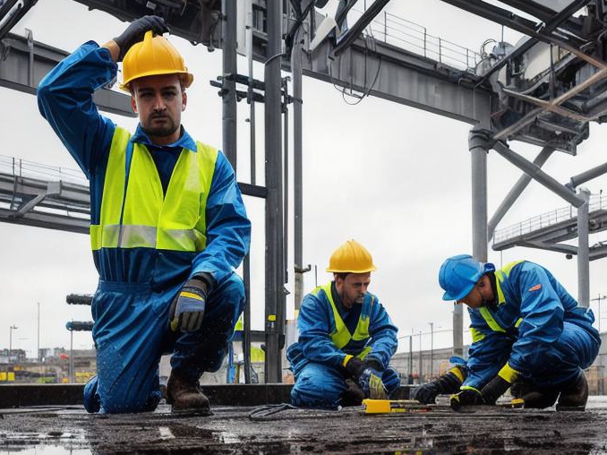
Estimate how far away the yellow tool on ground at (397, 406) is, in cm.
318.2
